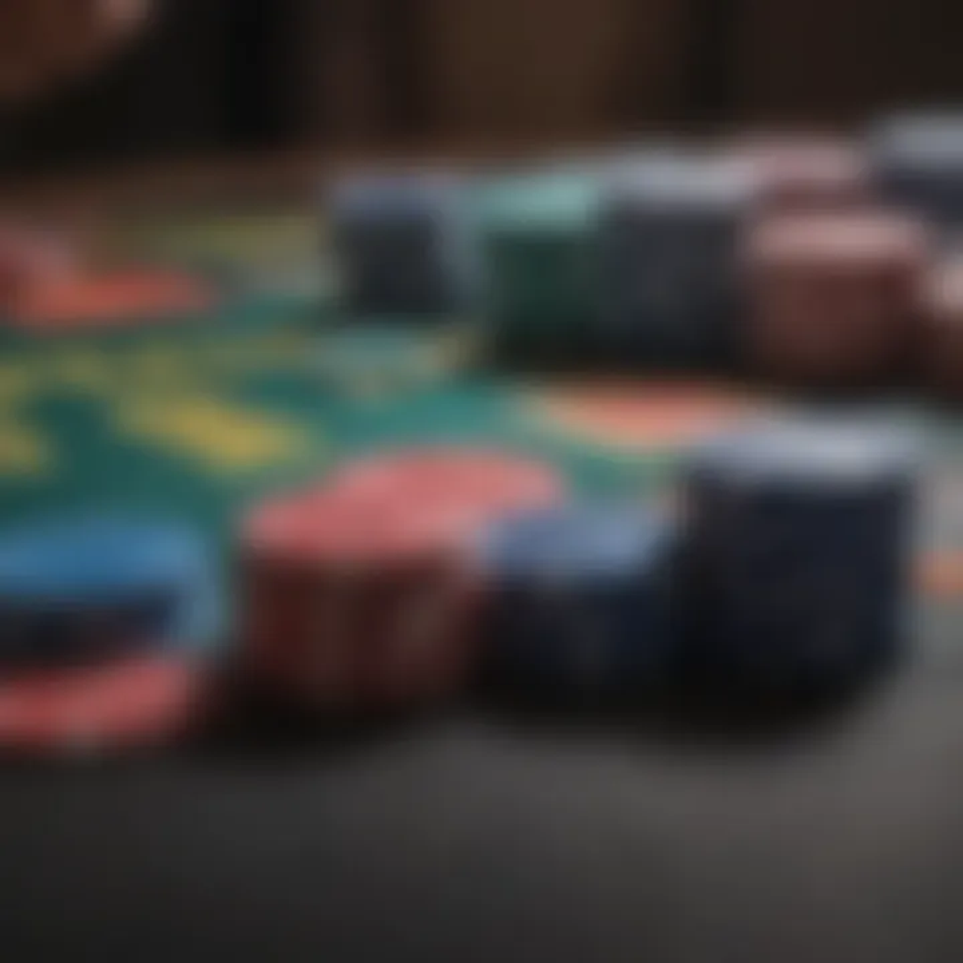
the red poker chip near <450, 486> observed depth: 614 mm
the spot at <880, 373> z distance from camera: 692 mm
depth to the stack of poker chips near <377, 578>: 535 mm
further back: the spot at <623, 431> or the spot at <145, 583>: The spot at <623, 431>
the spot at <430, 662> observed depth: 539 mm
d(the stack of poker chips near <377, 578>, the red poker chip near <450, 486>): 82 mm
